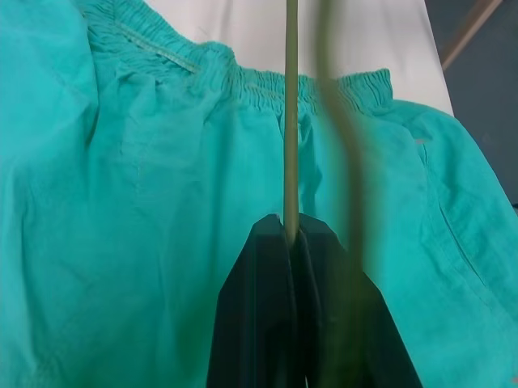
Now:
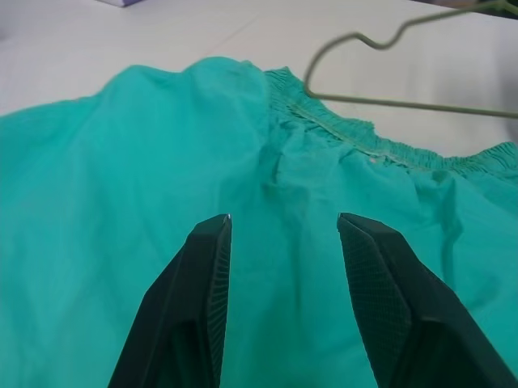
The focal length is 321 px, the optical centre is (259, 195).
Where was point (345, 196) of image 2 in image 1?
[204, 155]
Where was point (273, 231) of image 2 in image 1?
[118, 223]
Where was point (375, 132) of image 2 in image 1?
[236, 63]
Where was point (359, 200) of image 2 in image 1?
[222, 158]
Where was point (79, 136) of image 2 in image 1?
out of view
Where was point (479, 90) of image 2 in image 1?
out of view
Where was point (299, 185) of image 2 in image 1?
[144, 153]
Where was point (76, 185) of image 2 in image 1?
out of view
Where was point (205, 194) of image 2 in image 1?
[3, 196]
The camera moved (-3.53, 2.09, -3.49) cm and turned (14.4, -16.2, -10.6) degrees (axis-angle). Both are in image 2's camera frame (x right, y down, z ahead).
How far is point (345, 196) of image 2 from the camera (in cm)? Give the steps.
Match in image 1: (204, 155)
Lens distortion: small
Without the rotation = (204, 155) rotated by (-14.4, 16.2, 10.6) degrees = (296, 235)
Parallax in x = 296 - 345 = -49 px
Pixels from centre = 296 - 259 = 37 px
Depth = (focal length × move right - pixels from centre × move ahead) / parallax = (321 × (-3.53) - 37 × (-3.49)) / (-49) = (-1133.13 - (-129.13)) / (-49) = -1004 / (-49) = 20.5 cm
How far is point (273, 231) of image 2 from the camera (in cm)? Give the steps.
Match in image 1: (118, 223)
Lens distortion: small
Without the rotation = (118, 223) rotated by (-14.4, 16.2, 10.6) degrees = (203, 284)
Parallax in x = 203 - 273 = -70 px
Pixels from centre = 203 - 259 = -56 px
Depth = (focal length × move right - pixels from centre × move ahead) / parallax = (321 × (-3.53) - (-56) × (-3.49)) / (-70) = (-1133.13 - 195.44) / (-70) = -1328.57 / (-70) = 19.0 cm
